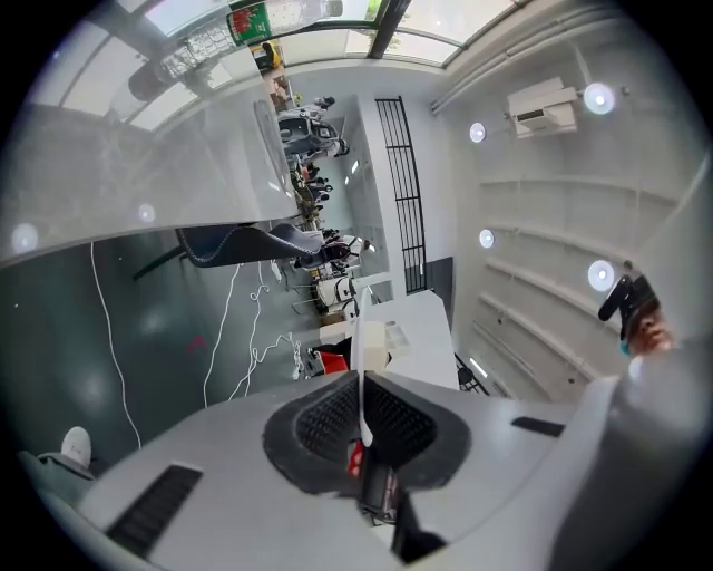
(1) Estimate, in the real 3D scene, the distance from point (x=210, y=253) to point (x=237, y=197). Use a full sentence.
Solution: Measured in 3D, the distance from point (x=210, y=253) to point (x=237, y=197) is 0.32 m.
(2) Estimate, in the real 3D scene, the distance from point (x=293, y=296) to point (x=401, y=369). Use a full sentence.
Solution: Measured in 3D, the distance from point (x=293, y=296) to point (x=401, y=369) is 2.53 m.
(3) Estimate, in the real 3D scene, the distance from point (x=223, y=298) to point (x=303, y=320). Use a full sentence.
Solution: Measured in 3D, the distance from point (x=223, y=298) to point (x=303, y=320) is 2.05 m.
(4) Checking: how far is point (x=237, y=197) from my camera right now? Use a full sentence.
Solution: Seen from the camera, point (x=237, y=197) lies at a depth of 0.25 m.
